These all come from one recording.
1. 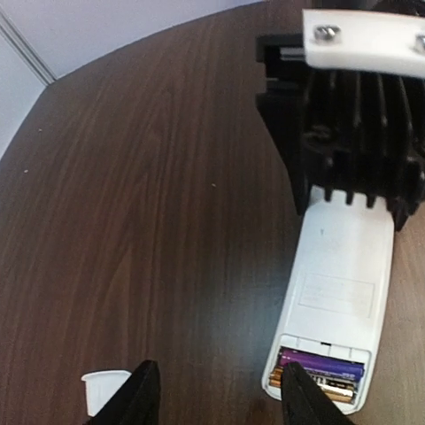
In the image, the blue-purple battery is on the right.
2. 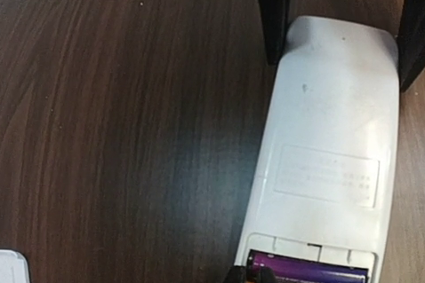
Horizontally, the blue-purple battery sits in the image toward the right.
